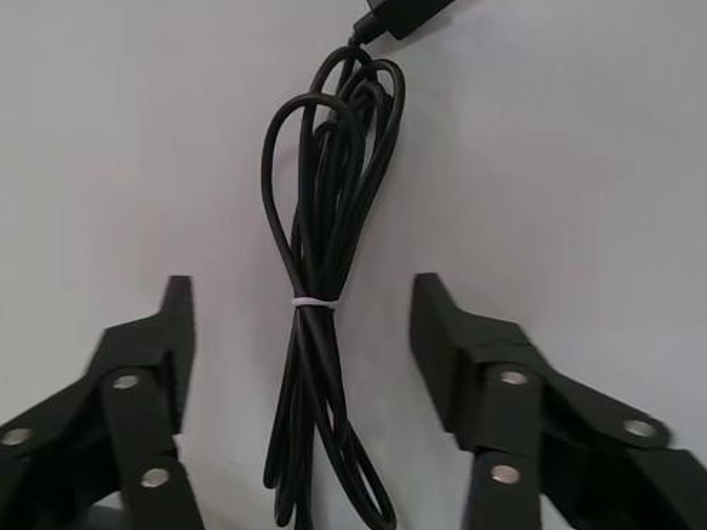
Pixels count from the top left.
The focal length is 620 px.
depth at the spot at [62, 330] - 218 millimetres.
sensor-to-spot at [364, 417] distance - 207 millimetres.
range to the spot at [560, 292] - 199 millimetres.
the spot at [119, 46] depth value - 211 millimetres.
